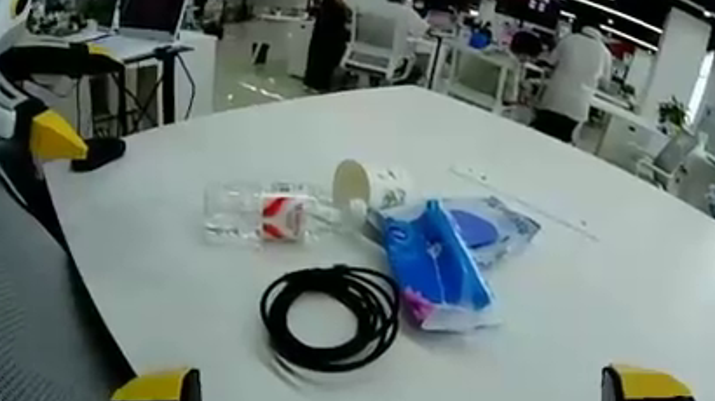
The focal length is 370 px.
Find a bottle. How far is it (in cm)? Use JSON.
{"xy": [246, 211], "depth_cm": 35.5}
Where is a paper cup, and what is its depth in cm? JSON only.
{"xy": [382, 187], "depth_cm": 43.0}
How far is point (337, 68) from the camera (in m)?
3.54
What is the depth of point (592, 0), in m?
4.71
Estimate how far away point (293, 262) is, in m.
0.36
